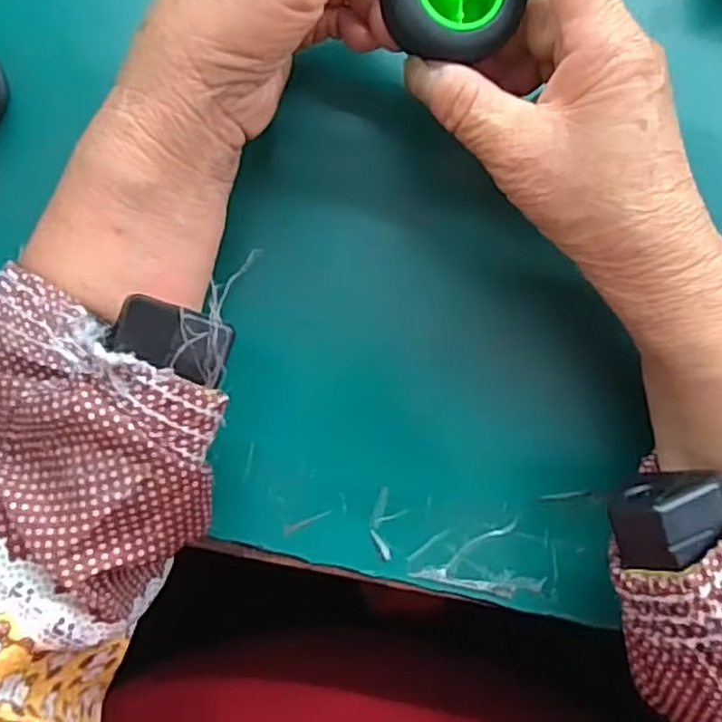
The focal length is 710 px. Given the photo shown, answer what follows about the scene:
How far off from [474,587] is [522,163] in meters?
0.151

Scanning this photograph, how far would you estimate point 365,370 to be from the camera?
27.8 centimetres

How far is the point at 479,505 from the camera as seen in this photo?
27.5 cm

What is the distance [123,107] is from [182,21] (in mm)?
32

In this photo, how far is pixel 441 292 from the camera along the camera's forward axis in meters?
0.280

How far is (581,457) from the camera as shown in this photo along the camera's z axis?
277 millimetres

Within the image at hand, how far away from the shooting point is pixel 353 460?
27.6 centimetres

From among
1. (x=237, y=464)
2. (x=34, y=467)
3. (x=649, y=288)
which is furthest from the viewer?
(x=237, y=464)

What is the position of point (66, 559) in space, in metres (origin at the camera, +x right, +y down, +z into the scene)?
(-0.075, 0.049, 0.192)

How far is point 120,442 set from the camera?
18.7cm

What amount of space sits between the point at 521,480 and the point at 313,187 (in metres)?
0.139

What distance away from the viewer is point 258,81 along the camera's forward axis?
21.6cm

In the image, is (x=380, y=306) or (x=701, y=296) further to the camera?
(x=380, y=306)

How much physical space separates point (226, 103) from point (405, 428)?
5.41 inches

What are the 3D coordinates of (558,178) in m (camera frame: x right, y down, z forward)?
(0.061, -0.057, 0.212)

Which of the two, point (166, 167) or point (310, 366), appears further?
point (310, 366)

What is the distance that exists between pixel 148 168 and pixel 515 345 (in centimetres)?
15.3

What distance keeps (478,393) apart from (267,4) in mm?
162

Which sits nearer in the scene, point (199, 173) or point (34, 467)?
point (34, 467)

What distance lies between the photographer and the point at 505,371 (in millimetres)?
280

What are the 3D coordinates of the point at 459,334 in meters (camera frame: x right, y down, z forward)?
(0.039, -0.012, 0.280)

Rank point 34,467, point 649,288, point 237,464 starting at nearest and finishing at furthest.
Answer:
1. point 34,467
2. point 649,288
3. point 237,464

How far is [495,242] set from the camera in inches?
10.95
